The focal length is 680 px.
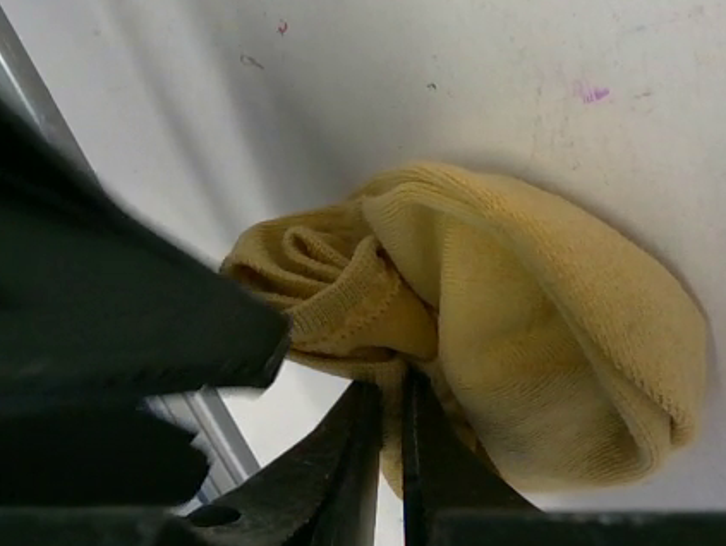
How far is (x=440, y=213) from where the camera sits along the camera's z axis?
0.110 m

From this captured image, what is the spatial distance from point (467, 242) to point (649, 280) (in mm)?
29

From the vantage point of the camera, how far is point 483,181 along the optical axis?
10.4 cm

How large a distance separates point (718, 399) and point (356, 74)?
8.5 cm

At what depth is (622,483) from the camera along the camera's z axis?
0.374 feet

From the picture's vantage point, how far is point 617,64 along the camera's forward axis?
9.1 cm

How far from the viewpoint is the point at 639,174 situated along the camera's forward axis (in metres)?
0.097

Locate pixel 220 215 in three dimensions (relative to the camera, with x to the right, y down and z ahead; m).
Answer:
(-0.038, -0.015, 0.188)

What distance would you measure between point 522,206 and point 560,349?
0.026 metres

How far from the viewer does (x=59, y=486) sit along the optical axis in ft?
0.363

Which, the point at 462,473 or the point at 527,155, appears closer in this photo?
the point at 462,473

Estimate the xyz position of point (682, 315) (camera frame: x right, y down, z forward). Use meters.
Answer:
(0.048, 0.006, 0.098)

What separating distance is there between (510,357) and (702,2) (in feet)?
0.199

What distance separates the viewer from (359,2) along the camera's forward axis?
0.383ft

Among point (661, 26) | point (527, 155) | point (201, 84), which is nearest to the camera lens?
point (661, 26)

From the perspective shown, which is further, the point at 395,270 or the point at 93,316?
the point at 395,270

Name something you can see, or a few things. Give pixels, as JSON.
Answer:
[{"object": "mustard-yellow sock", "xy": [558, 333]}]

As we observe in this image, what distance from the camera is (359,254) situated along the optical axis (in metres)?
0.126
